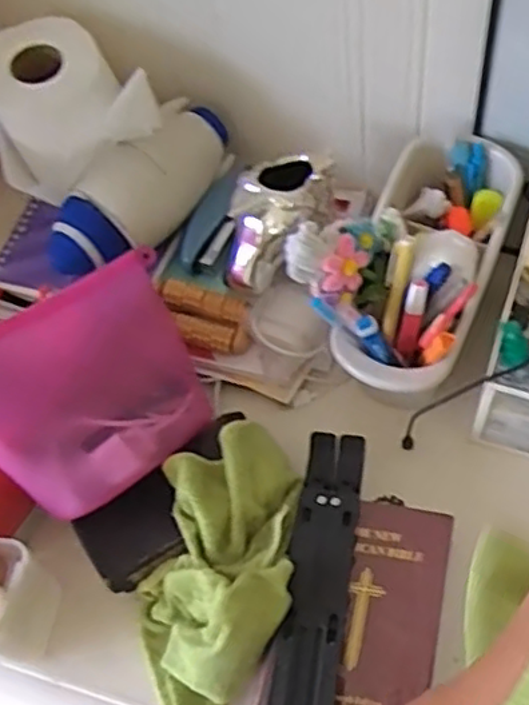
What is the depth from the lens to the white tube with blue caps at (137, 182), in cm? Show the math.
Edges: (211, 110), (62, 276)
Real size across the line of sight ~ 19.5 cm
Apparent size = sqrt((211 - 62)**2 + (276 - 110)**2) = 223 px
Focal length ~ 760 px
Distance = focal length * real size / apparent size = 760 * 19.5 / 223 = 66.5 cm
